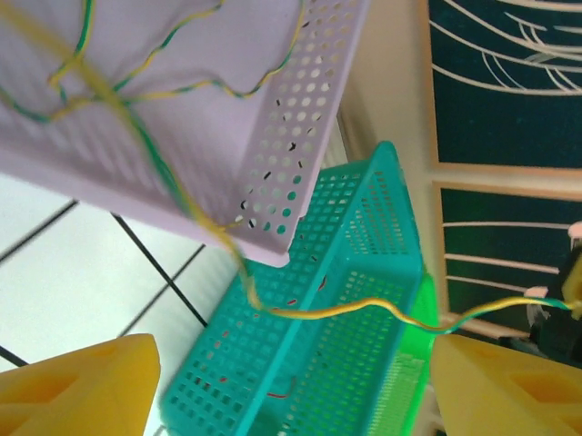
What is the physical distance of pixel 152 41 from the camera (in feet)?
0.812

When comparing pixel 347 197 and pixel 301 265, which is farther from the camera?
pixel 347 197

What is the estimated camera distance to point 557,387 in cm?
6.9

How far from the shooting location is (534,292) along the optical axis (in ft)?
1.796

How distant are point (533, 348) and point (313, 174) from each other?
18.6cm

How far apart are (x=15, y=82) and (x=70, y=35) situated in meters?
0.042

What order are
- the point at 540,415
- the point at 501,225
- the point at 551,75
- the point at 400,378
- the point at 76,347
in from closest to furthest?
the point at 540,415
the point at 76,347
the point at 551,75
the point at 501,225
the point at 400,378

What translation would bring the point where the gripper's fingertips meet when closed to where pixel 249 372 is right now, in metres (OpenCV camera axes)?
(-0.030, 0.076, 0.165)

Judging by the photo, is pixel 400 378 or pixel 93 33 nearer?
pixel 93 33

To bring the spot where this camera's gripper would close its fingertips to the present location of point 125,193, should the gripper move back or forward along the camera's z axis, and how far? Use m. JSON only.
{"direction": "forward", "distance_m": 0.077}

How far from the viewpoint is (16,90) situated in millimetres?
192

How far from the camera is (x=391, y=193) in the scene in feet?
1.333

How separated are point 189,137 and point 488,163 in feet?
1.200

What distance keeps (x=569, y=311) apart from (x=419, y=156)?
34.8 cm

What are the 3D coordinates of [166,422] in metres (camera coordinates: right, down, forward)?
(-0.100, 0.165, 0.290)

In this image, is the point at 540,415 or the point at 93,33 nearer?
the point at 540,415

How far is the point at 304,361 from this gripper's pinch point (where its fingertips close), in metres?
0.415

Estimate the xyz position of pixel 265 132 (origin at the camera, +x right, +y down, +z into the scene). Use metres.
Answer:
(-0.022, -0.082, 0.334)

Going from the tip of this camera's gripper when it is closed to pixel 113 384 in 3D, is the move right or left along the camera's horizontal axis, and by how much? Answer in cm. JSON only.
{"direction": "left", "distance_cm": 3.7}

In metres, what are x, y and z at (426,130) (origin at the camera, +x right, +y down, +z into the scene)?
(0.176, -0.115, 0.459)

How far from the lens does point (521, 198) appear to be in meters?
0.454

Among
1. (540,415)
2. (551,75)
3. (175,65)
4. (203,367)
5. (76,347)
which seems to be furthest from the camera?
(551,75)

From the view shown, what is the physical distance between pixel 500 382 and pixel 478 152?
44.0cm

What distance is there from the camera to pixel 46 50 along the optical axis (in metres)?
0.199

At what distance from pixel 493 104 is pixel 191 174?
13.21 inches

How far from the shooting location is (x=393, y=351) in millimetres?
465

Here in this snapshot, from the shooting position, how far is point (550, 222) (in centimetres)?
45.6
